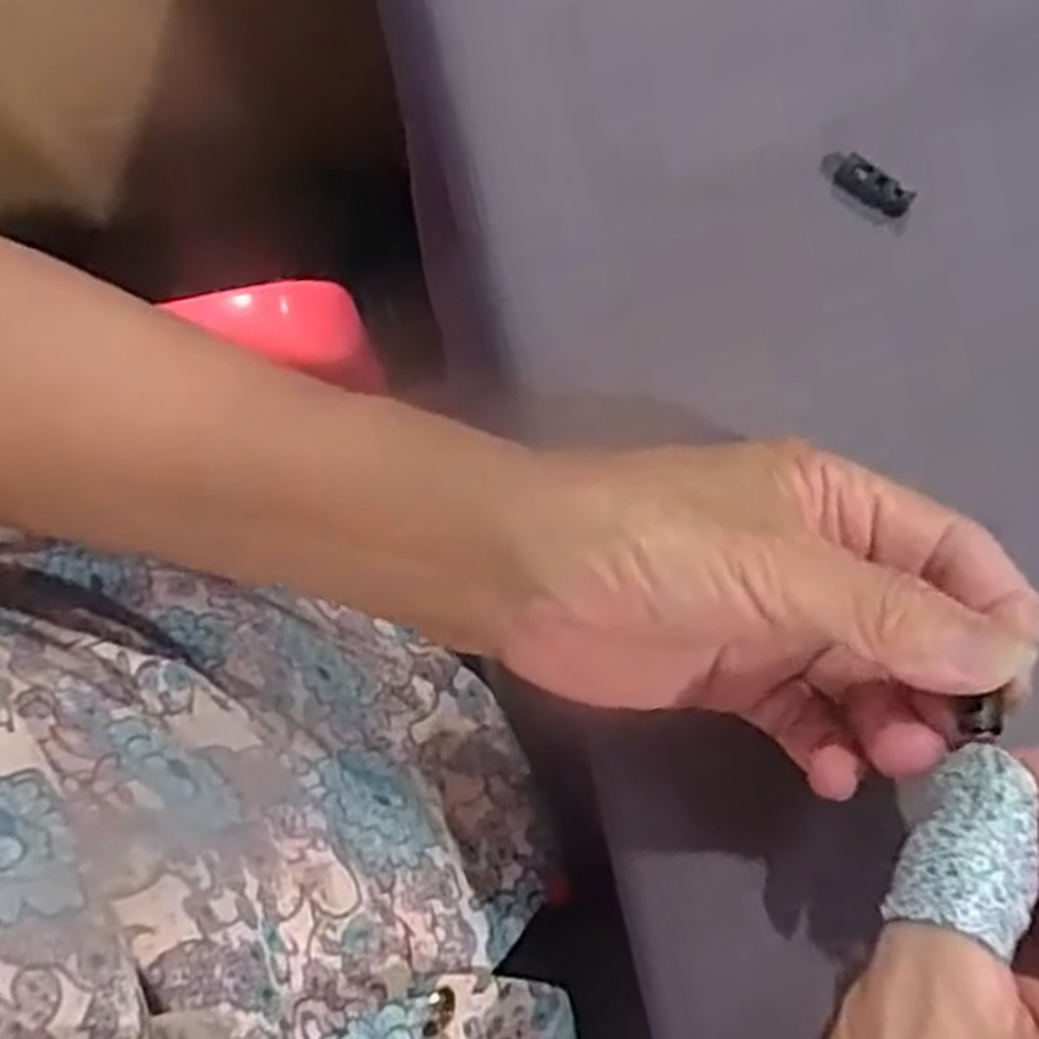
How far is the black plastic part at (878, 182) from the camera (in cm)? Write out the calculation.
Edge pixels: (838, 163), (908, 210)
Real size ≈ 2.6 cm
Apparent size = sqrt((908 - 838)^2 + (210 - 163)^2) = 84 px
Focal length ≈ 1100 px
Depth = focal length * real size / apparent size = 1100 * 2.6 / 84 = 34.0 cm
